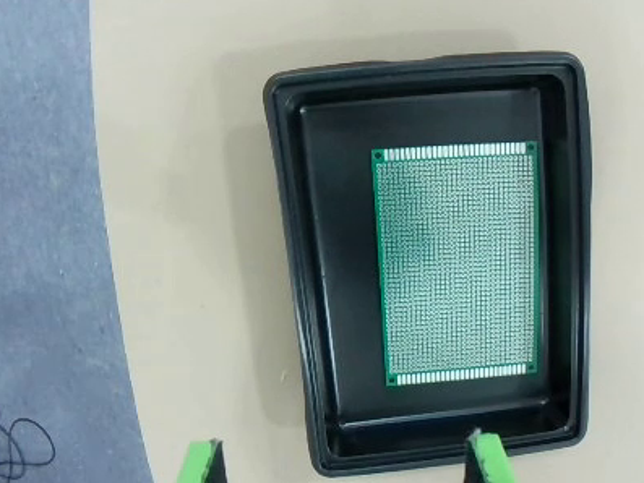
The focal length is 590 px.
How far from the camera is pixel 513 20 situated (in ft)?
0.844

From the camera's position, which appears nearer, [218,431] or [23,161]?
[218,431]

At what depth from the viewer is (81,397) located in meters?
1.250

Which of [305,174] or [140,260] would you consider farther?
[140,260]

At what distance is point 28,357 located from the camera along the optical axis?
48.58 inches

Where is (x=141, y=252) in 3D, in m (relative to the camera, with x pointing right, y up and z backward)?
(-0.091, -0.005, -0.285)

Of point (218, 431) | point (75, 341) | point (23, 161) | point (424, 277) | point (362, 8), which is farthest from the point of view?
point (75, 341)

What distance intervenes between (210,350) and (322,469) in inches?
3.28

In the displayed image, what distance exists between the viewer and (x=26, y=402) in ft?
4.130

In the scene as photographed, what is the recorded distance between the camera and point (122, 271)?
0.288m

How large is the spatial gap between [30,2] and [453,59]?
3.831ft

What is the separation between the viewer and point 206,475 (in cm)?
12.9

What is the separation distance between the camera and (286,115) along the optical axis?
0.242 meters

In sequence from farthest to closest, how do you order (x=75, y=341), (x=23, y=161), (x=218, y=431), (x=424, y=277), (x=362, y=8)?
1. (x=75, y=341)
2. (x=23, y=161)
3. (x=218, y=431)
4. (x=424, y=277)
5. (x=362, y=8)

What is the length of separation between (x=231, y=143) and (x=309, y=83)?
0.055 meters

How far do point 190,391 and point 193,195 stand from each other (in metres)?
0.104

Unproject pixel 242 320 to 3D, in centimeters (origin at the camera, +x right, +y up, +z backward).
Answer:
(-4.0, -3.9, -29.1)

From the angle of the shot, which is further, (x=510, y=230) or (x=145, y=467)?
(x=145, y=467)

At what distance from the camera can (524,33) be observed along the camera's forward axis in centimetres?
25.8

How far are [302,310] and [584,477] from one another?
203 mm

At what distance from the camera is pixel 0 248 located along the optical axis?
3.879 ft

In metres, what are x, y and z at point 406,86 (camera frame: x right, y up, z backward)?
(0.036, 0.068, -0.247)

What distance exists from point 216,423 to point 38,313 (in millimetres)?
1081
